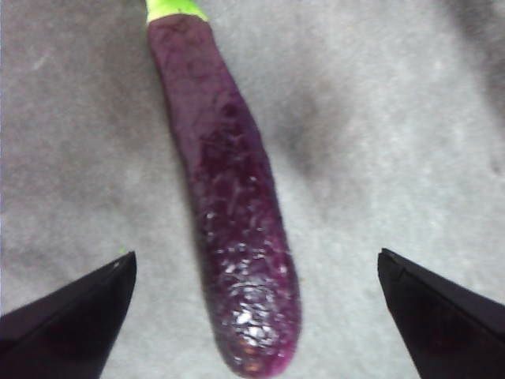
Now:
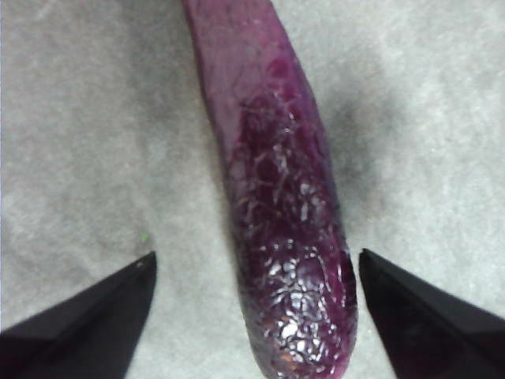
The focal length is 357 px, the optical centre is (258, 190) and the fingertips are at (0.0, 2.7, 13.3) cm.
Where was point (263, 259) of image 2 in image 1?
[220, 260]
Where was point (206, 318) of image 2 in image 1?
[176, 321]
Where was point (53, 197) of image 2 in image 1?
[42, 216]
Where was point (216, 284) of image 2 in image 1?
[185, 290]
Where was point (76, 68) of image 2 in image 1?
[65, 108]
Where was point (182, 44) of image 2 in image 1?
[154, 90]
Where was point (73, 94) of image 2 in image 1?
[62, 129]
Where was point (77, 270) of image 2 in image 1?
[62, 279]
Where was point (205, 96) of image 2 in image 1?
[173, 131]
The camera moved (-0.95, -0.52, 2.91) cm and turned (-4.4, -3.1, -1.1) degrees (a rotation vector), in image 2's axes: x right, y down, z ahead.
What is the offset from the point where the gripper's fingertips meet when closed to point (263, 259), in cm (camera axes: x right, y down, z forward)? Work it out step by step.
Match in image 1: (220, 260)
Lens distortion: small
Corrected for the turn = (220, 260) rotated by (4.4, 3.1, 1.1) degrees = (239, 231)
Shift in y = 231 - 259 = -28 px
Pixels from centre = 231 - 190 = 41 px
Depth = (focal length · move down - pixels from centre · move ahead) / shift = (357 · (-0.52) - 41 · 2.91) / (-28) = (-185.64 - 119.31) / (-28) = -304.95 / (-28) = 10.9 cm
Right of the camera = (x - centre x) · depth / focal length = (263 - 258) · 10.9 / 357 = 0.2 cm
Down from the camera = (y - centre y) · depth / focal length = (259 - 190) · 10.9 / 357 = 2.1 cm
From the fingertips = (right, down, depth) - fingertips = (0.2, 2.1, 10.9) - (0.0, 2.7, 13.3) = (0.2, -0.6, -2.4) cm
Would closing now pinch that exact spot? maybe
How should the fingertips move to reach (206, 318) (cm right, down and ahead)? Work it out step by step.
Match in image 1: (176, 321)
Lens distortion: small
Corrected for the turn = (176, 321) rotated by (4.4, 3.1, 1.1) degrees = (196, 288)
Shift in y = 288 - 318 = -30 px
Pixels from centre = 288 - 190 = 98 px
Depth = (focal length · move down - pixels from centre · move ahead) / shift = (357 · (-0.52) - 98 · 2.91) / (-30) = (-185.64 - 285.18) / (-30) = -470.82 / (-30) = 15.7 cm
Right of the camera = (x - centre x) · depth / focal length = (206 - 258) · 15.7 / 357 = -2.3 cm
Down from the camera = (y - centre y) · depth / focal length = (318 - 190) · 15.7 / 357 = 5.6 cm
From the fingertips = (right, down, depth) - fingertips = (-2.3, 5.6, 15.7) - (0.0, 2.7, 13.3) = (-2.3, 2.9, 2.4) cm
Would closing now pinch that exact spot? no
